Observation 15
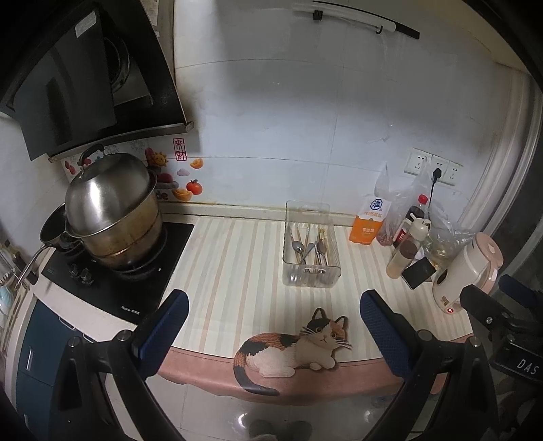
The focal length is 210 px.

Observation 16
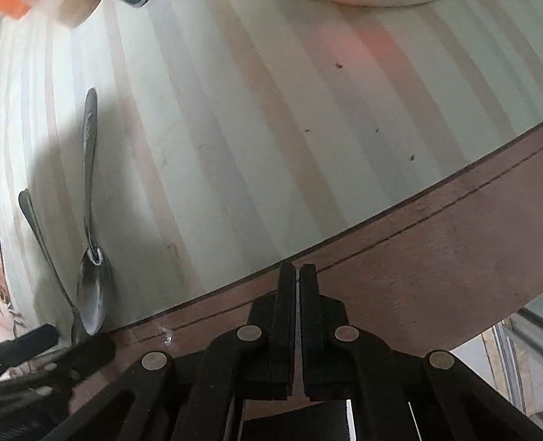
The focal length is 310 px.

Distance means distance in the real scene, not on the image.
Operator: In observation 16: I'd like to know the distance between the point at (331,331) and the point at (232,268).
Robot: 6.6 cm
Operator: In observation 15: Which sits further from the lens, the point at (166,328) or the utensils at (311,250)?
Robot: the utensils at (311,250)
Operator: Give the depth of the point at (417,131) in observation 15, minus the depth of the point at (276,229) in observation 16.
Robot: 32.9 cm
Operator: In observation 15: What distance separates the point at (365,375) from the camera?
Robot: 36.5 cm
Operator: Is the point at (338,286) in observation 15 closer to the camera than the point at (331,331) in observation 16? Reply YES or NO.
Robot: NO
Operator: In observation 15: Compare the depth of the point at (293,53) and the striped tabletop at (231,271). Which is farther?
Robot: the striped tabletop at (231,271)
